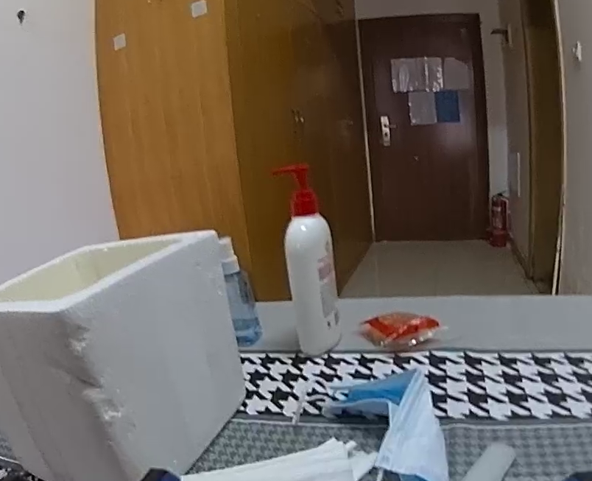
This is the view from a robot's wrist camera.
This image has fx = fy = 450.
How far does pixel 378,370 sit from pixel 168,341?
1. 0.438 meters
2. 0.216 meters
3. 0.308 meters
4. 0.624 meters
2
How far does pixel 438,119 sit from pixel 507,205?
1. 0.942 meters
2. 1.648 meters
1
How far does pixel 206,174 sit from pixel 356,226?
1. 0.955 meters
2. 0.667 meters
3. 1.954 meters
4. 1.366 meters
3
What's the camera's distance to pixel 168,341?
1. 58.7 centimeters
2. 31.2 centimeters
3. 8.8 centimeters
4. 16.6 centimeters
2
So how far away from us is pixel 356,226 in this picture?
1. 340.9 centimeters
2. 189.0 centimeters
1
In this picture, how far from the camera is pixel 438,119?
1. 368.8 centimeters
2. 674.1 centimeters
1
